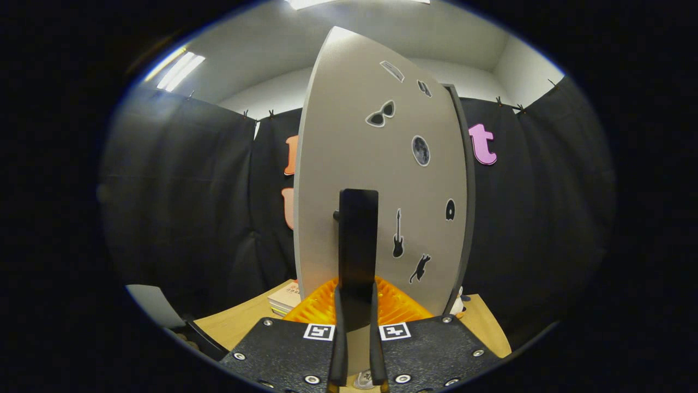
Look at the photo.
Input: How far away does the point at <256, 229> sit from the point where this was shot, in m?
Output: Maybe 1.000 meters.
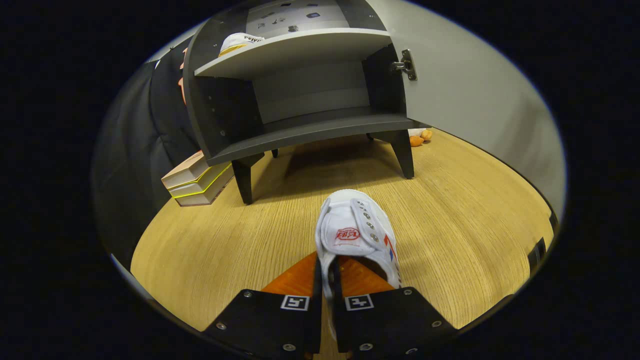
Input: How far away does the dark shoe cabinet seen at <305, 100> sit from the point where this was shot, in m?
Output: Maybe 0.374 meters.
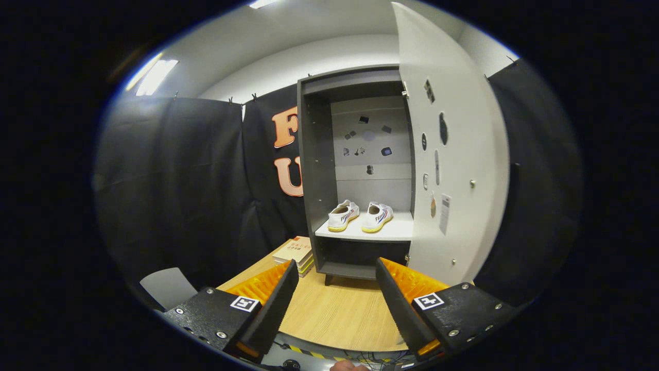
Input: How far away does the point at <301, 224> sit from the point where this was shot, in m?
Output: Maybe 1.097 meters.
